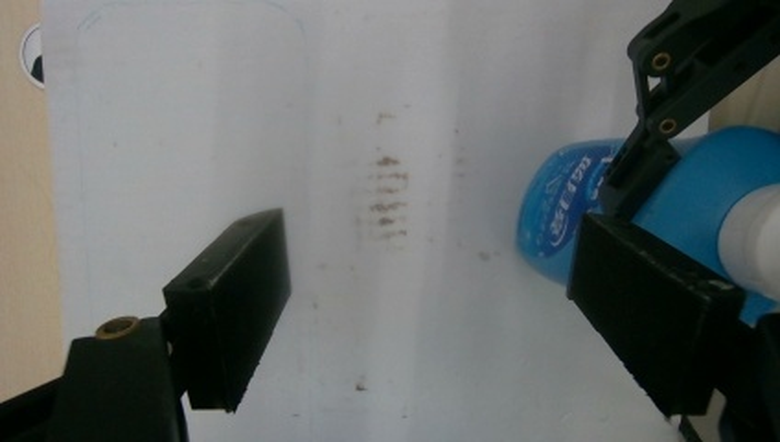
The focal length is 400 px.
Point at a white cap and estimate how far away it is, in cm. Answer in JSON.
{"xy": [749, 240], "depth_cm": 11.1}
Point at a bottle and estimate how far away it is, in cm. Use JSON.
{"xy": [727, 168], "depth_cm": 13.1}
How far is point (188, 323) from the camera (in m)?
0.065
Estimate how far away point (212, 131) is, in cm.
30.4
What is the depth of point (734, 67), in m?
0.123
